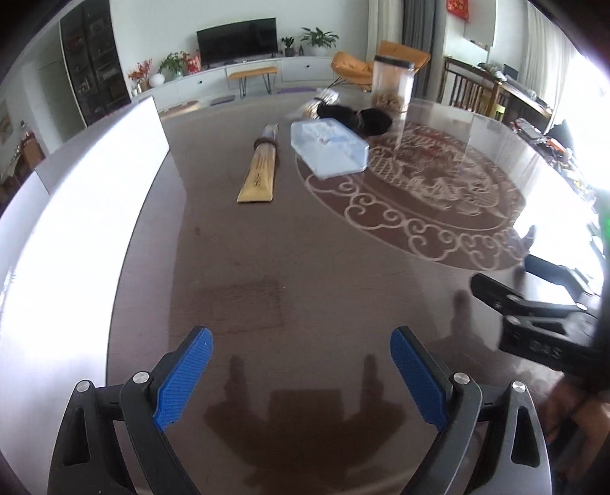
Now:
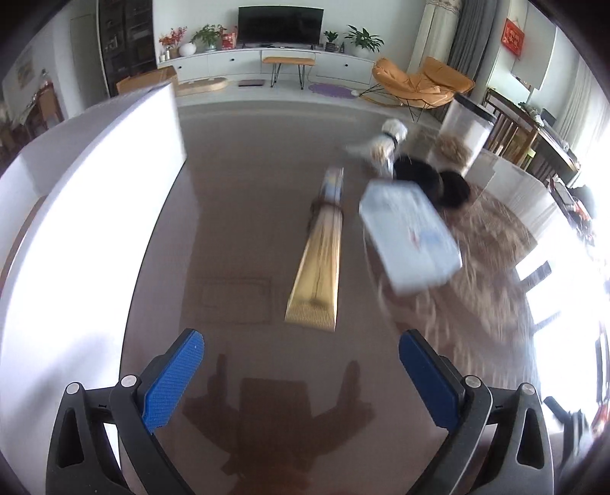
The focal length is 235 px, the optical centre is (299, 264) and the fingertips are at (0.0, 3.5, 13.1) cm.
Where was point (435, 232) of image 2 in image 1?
[342, 136]
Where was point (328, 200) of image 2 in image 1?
[264, 139]
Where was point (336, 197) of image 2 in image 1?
[272, 137]
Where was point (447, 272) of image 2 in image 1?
[352, 153]
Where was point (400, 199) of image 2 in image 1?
[314, 126]
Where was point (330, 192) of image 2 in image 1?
[267, 135]
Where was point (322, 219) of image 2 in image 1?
[258, 150]
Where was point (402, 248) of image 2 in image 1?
[315, 149]
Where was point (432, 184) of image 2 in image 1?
[349, 117]
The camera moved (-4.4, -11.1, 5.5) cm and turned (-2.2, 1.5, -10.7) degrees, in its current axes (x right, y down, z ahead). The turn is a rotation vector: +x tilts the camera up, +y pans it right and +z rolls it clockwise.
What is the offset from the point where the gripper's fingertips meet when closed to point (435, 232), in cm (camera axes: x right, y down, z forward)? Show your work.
Same point in image 1: (342, 136)
Lens distortion: too large to triangulate
Estimated depth ≈ 16.6 cm
Right of the camera ≈ 11.0 cm
Down from the camera ≈ -2.6 cm
Offset = (right, down, depth) − fingertips = (11.0, -2.6, 16.6) − (0.0, 3.5, 13.1) = (11.0, -6.1, 3.5) cm
Would closing now pinch that exact spot? no
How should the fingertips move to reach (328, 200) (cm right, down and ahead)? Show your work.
Same point in image 1: (264, 139)
Lens distortion: too large to triangulate
Estimated depth ≈ 18.8 cm
Right of the camera = (x − centre x) × depth / focal length = (328 − 299) × 18.8 / 235 = 2.3 cm
Down from the camera = (y − centre y) × depth / focal length = (200 − 264) × 18.8 / 235 = -5.1 cm
Offset = (right, down, depth) − fingertips = (2.3, -5.1, 18.8) − (0.0, 3.5, 13.1) = (2.3, -8.6, 5.7) cm
Would closing now pinch that exact spot? no
